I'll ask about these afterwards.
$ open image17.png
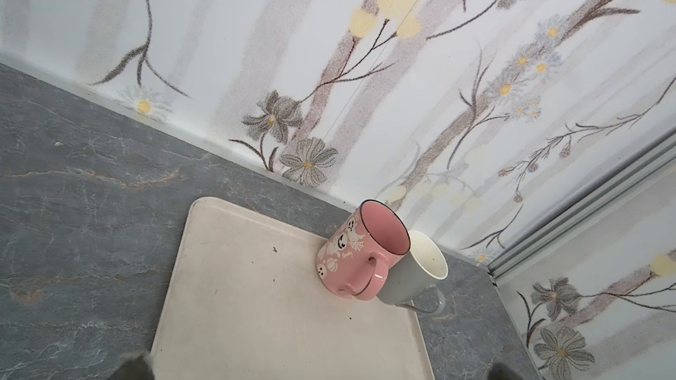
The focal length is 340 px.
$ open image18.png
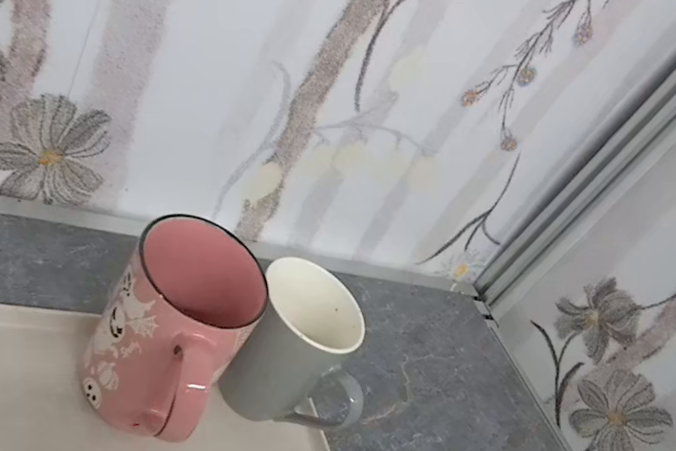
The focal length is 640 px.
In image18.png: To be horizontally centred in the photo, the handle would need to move right.
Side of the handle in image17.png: right.
